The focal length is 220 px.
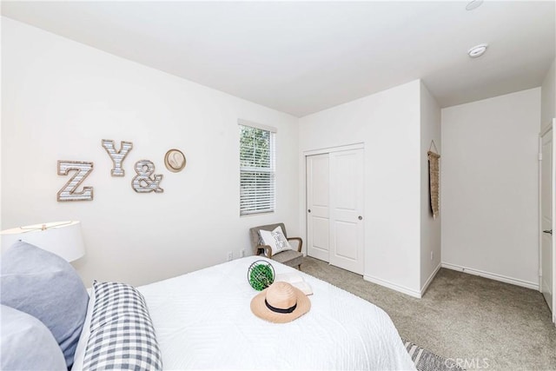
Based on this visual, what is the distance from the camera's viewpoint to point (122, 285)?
1.40 meters

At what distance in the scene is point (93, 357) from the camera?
0.84m

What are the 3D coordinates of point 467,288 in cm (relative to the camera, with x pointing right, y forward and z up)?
(260, 301, -141)

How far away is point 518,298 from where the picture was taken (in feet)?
8.95

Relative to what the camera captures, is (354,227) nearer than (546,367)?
No

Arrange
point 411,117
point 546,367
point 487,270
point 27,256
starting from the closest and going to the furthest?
point 27,256 → point 546,367 → point 411,117 → point 487,270

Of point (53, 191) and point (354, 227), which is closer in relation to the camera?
point (53, 191)

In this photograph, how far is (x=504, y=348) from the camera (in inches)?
74.5

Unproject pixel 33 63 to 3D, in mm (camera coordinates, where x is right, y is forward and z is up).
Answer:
(-2073, 1857, 1031)

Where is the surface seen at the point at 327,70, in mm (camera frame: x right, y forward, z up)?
(584, 2561, 1340)

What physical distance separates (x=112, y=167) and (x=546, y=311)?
4.93 metres

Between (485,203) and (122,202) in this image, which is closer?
(122,202)

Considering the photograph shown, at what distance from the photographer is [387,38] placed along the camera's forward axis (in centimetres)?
199

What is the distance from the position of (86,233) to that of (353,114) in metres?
3.68

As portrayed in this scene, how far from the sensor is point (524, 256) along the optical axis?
3113 millimetres

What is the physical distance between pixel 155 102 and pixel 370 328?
2.92 m

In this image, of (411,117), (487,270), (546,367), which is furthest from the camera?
(487,270)

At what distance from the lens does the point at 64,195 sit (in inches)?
77.8

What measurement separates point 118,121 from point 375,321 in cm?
285

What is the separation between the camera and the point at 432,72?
2.59m

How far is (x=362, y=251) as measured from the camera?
3.45 m

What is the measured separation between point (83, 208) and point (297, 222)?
3202 mm

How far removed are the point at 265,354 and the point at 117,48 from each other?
2847 millimetres
